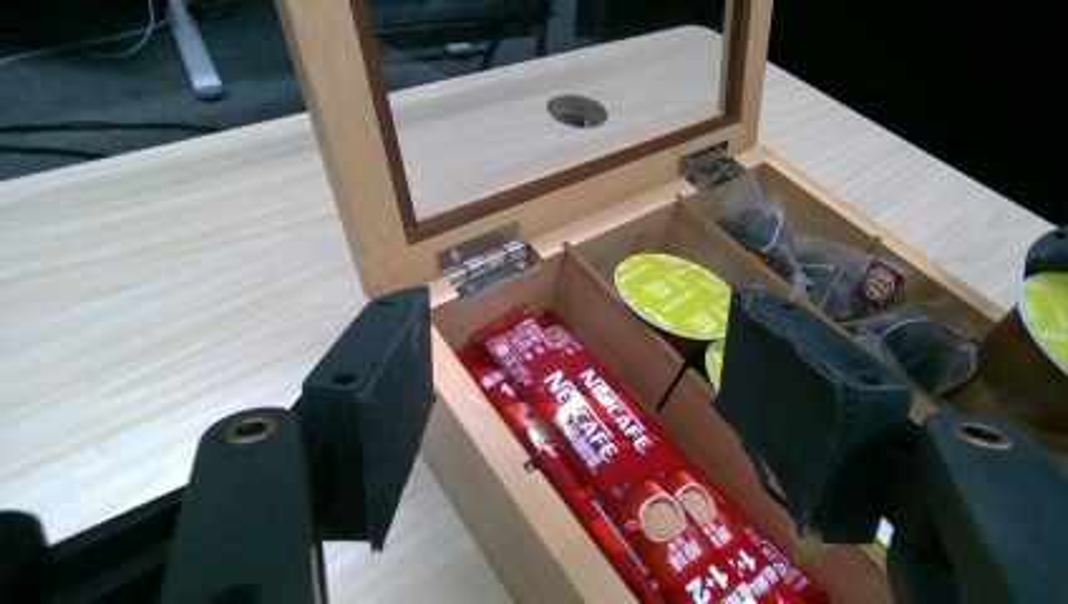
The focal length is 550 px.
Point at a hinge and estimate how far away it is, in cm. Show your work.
Position in the image: (487, 257)
Edges: (476, 237), (496, 283)
Size in the image = √((496 - 476)² + (283 - 237)²) = 50 px
True size ≈ 2.0 cm
Depth = focal length · true size / size in the image = 550 · 2.0 / 50 = 22.0 cm
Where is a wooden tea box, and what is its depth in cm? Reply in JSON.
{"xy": [532, 157], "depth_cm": 22.7}
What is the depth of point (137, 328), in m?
0.261
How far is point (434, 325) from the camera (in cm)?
20.6
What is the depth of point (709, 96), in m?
0.278
